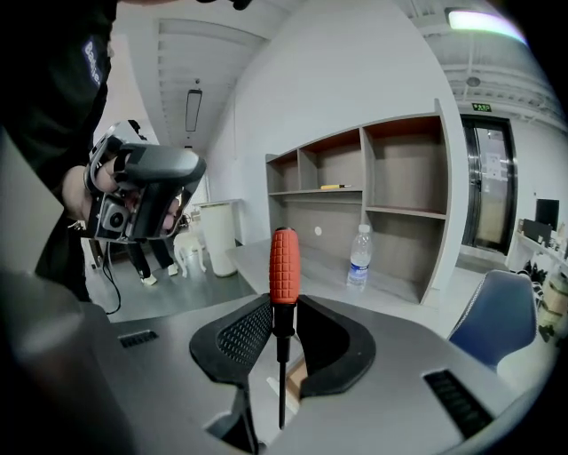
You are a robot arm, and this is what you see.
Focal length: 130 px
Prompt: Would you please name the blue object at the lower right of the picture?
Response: A chair

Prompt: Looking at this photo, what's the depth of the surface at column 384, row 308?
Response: 12.0 in

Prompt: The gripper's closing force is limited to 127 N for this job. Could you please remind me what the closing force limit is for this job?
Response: 127 N

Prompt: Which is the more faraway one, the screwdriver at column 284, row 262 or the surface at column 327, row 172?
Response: the surface at column 327, row 172

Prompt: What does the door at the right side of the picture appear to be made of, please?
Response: It appears to be made of glass with a dark frame.

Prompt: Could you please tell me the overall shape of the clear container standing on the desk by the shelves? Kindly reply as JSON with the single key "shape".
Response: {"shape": "cylindrical"}

